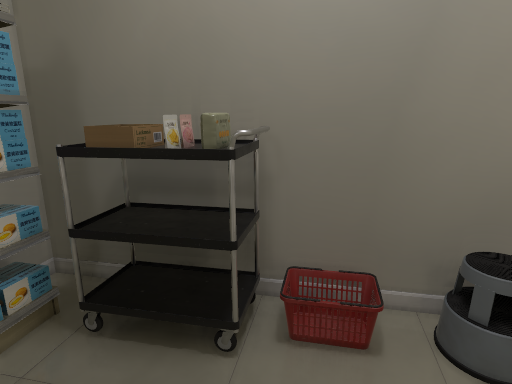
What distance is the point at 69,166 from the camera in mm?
1961

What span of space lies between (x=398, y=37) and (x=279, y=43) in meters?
0.523

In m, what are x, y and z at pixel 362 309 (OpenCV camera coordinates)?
(0.431, 0.476, 1.340)

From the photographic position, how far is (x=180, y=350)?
4.704 feet

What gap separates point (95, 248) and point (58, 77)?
3.336ft

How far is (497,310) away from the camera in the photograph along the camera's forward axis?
1355mm

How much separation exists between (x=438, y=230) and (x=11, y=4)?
2522 mm

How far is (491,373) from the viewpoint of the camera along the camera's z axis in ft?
4.060

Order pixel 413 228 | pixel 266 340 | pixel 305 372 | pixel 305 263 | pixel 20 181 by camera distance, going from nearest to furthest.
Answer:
pixel 305 372, pixel 266 340, pixel 413 228, pixel 305 263, pixel 20 181

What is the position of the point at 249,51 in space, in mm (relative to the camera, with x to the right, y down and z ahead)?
(-31, -675, 1590)

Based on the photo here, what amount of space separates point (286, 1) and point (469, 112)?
37.48 inches

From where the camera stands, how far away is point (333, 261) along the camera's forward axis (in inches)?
68.52

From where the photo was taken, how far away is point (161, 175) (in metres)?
1.843

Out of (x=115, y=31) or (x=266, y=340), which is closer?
(x=266, y=340)

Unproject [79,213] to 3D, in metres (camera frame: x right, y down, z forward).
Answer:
(-1.079, 0.131, 2.022)

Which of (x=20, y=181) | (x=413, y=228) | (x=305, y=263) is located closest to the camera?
(x=413, y=228)

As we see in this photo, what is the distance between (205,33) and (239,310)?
131.7cm

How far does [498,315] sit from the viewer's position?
4.334 ft

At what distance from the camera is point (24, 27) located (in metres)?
1.818

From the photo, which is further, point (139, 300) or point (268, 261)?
point (268, 261)

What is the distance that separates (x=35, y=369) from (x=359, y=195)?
1593 mm

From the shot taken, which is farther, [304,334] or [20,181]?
[20,181]

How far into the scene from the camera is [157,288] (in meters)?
1.650
